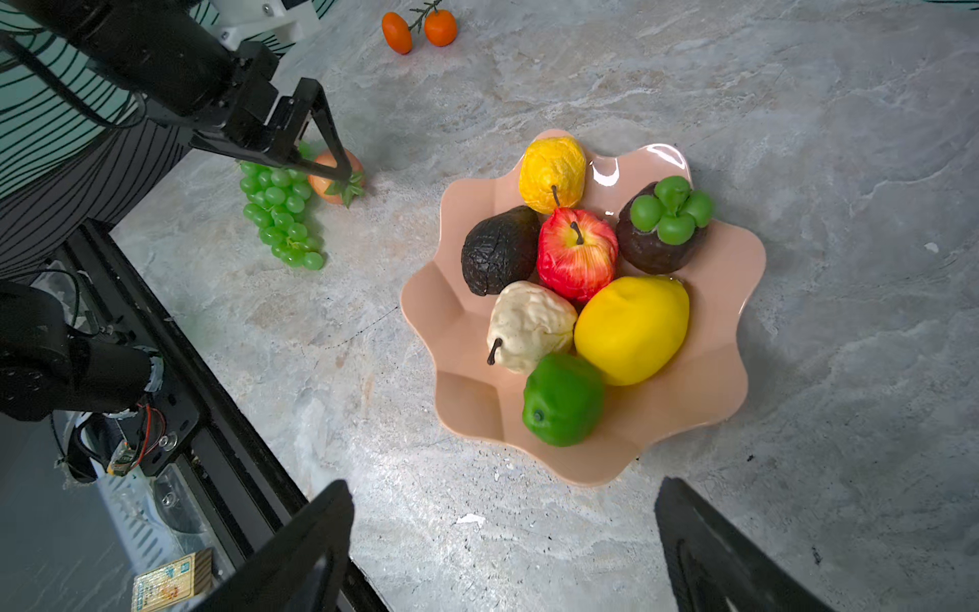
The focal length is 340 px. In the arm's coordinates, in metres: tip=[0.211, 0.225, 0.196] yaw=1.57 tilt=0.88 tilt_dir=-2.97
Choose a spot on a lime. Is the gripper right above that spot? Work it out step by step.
Lime: at (562, 399)
Where the gripper would land: (548, 469)
Error right in the picture ≈ 0.016 m
Error up in the picture ≈ 0.037 m
Picture right, in the arm's axes = (cos(yaw), sin(yaw)) = (cos(1.57), sin(1.57)) = (0.001, 1.000)
Picture up, in the arm's axes = (-sin(yaw), cos(yaw)) = (-1.000, 0.001)
Move = error right × picture right + error up × picture up = 0.016 × (0.001, 1.000) + 0.037 × (-1.000, 0.001) = (-0.037, 0.016) m
Target = tip + move = (0.211, 0.225) + (-0.037, 0.016) = (0.174, 0.241) m
Distance to move = √((-0.037)² + 0.016²) = 0.040 m
Lined up (within 0.02 m)? 0.040 ≥ 0.02, so no
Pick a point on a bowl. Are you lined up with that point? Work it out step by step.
Bowl: at (465, 403)
Where the gripper would land: (548, 469)
Error right in the picture ≈ -0.053 m
Error up in the picture ≈ 0.041 m
Picture right, in the arm's axes = (cos(yaw), sin(yaw)) = (cos(1.57), sin(1.57)) = (0.001, 1.000)
Picture up, in the arm's axes = (-sin(yaw), cos(yaw)) = (-1.000, 0.001)
Move = error right × picture right + error up × picture up = -0.053 × (0.001, 1.000) + 0.041 × (-1.000, 0.001) = (-0.041, -0.053) m
Target = tip + move = (0.211, 0.225) + (-0.041, -0.053) = (0.170, 0.172) m
Distance to move = √((-0.041)² + (-0.053)²) = 0.067 m
Lined up (within 0.02 m)? 0.067 ≥ 0.02, so no
